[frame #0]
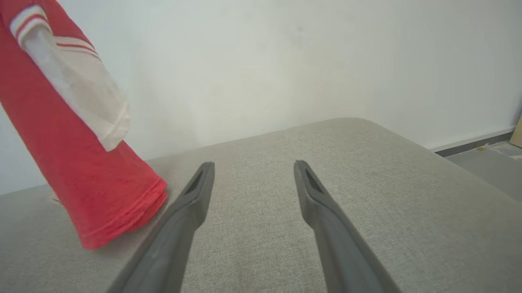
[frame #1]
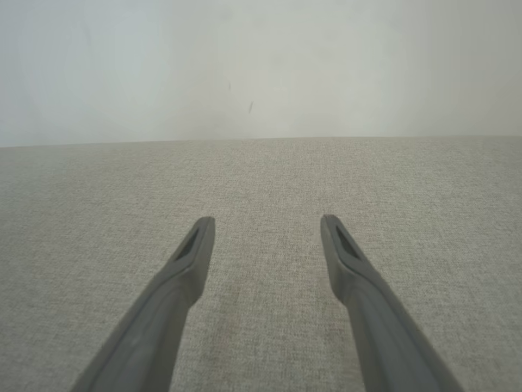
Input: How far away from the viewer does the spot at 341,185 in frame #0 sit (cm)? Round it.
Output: 26cm.
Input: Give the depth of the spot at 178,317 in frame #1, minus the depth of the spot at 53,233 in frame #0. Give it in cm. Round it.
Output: -19cm.
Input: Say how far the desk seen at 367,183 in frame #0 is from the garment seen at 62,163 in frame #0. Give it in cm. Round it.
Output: 34cm.
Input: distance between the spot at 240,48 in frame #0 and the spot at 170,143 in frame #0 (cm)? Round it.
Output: 33cm.
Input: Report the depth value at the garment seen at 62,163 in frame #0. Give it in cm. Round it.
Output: 19cm.
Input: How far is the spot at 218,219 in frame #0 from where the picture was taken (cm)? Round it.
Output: 24cm.
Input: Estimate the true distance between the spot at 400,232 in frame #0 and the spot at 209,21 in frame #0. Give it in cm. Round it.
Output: 55cm.
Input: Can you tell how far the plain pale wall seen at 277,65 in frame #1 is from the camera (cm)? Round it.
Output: 44cm.
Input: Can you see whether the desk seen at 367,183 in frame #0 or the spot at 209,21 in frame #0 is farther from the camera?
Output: The spot at 209,21 in frame #0.
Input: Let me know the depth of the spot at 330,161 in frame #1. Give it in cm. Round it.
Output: 25cm.
